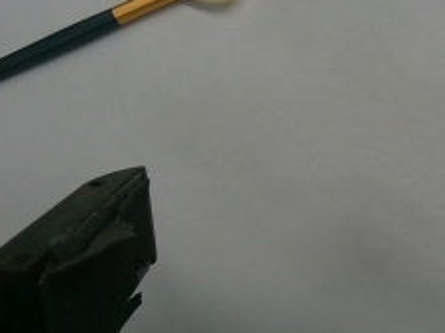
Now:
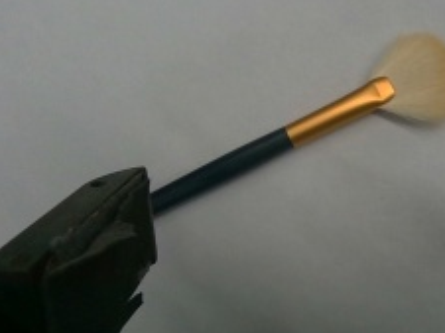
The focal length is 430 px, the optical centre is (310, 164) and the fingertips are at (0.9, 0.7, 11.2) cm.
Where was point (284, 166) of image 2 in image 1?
[112, 42]
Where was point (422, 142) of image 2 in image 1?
[215, 23]
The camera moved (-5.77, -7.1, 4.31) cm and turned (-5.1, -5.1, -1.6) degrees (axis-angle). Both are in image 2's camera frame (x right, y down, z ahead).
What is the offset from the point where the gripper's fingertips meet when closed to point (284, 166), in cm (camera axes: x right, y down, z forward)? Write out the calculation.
In image 1: (112, 42)
Lens distortion: small
Without the rotation = (112, 42) rotated by (5.1, 5.1, 1.6) degrees = (156, 0)
Disparity in y = 0 - 166 = -166 px
Pixels from centre = 0 - 164 = -164 px
Depth = (focal length * move down - pixels from centre * move ahead) / disparity = (430 * (-7.1) - (-164) * 4.31) / (-166) = (-3053 - (-706.84)) / (-166) = -2346.16 / (-166) = 14.1 cm
Right of the camera = (x - centre x) * depth / focal length = (284 - 310) * 14.1 / 430 = -0.9 cm
Down from the camera = (y - centre y) * depth / focal length = (166 - 164) * 14.1 / 430 = 0.1 cm
Offset = (right, down, depth) - fingertips = (-0.9, 0.1, 14.1) - (0.9, 0.7, 11.2) = (-1.8, -0.6, 2.9) cm
Between the fingers? no
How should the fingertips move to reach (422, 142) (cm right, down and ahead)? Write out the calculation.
In image 1: (215, 23)
Lens distortion: small
Without the rotation = (215, 23) rotated by (5.1, 5.1, 1.6) degrees = (257, -20)
Disparity in x = 257 - 422 = -165 px
Pixels from centre = 257 - 310 = -53 px
Depth = (focal length * move right - pixels from centre * move ahead) / disparity = (430 * (-5.77) - (-53) * 4.31) / (-165) = (-2481.1 - (-228.43)) / (-165) = -2252.67 / (-165) = 13.7 cm
Right of the camera = (x - centre x) * depth / focal length = (422 - 310) * 13.7 / 430 = 3.6 cm
Down from the camera = (y - centre y) * depth / focal length = (142 - 164) * 13.7 / 430 = -0.7 cm
Offset = (right, down, depth) - fingertips = (3.6, -0.7, 13.7) - (0.9, 0.7, 11.2) = (2.7, -1.4, 2.5) cm
Between the fingers? no
